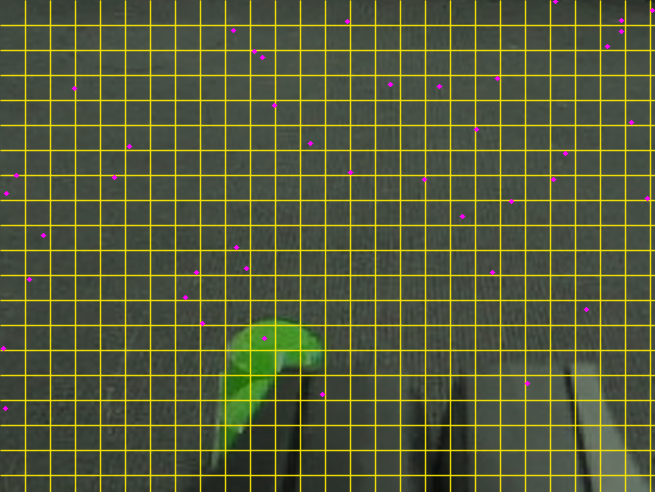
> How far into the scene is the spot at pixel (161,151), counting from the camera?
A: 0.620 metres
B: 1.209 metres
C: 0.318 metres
A
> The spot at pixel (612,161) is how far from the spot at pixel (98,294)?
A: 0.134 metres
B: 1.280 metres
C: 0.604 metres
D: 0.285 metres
D
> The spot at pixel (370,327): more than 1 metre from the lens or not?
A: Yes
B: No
B
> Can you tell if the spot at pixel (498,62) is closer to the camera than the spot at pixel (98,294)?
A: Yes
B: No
B
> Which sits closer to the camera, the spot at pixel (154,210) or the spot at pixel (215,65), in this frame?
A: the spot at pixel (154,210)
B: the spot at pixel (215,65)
A
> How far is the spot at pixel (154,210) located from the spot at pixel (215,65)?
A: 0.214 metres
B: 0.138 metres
A
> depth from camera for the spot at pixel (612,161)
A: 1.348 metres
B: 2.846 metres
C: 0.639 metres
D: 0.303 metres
C
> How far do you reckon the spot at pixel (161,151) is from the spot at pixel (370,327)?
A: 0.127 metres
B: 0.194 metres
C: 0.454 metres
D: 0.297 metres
B
